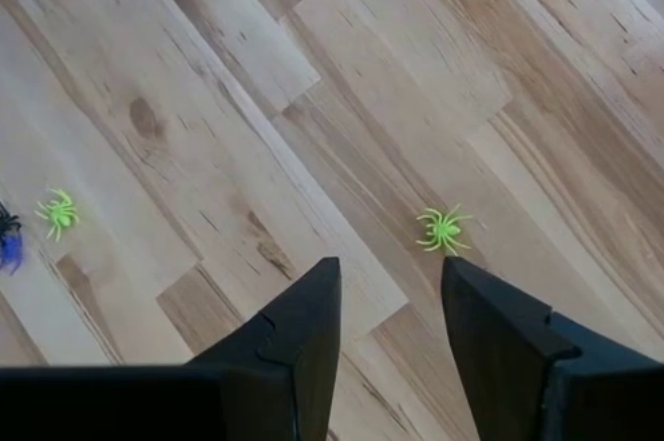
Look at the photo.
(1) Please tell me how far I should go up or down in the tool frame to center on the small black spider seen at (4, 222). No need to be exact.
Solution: down 6 centimeters
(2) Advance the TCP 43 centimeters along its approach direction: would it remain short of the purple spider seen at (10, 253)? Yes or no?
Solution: no
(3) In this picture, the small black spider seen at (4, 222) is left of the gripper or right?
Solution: left
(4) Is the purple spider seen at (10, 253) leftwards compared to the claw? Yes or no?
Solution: yes
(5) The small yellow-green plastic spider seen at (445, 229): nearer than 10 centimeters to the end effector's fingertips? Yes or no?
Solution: no
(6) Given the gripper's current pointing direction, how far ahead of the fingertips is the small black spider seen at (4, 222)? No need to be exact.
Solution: 18 centimeters
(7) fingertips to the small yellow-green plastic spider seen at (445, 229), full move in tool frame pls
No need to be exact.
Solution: right 4 centimeters / down 5 centimeters / forward 15 centimeters
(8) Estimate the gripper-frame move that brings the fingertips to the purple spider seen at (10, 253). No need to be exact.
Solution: left 25 centimeters / down 8 centimeters / forward 17 centimeters
